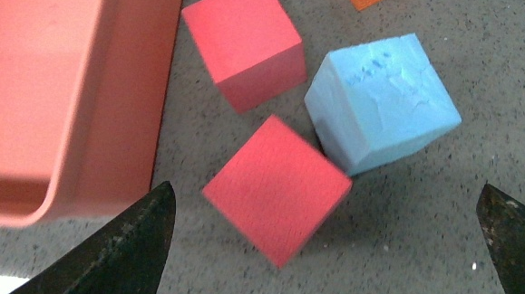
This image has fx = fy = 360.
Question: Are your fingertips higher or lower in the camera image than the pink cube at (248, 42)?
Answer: lower

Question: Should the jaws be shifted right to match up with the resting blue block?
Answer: yes

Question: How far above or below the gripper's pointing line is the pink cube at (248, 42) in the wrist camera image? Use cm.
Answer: 0.7 cm up

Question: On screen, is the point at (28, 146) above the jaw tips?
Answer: yes

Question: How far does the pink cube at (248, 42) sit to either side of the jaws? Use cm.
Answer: 3.3 cm left

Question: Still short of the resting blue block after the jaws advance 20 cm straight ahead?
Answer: no

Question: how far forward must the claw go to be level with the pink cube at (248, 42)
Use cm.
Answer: ~13.9 cm

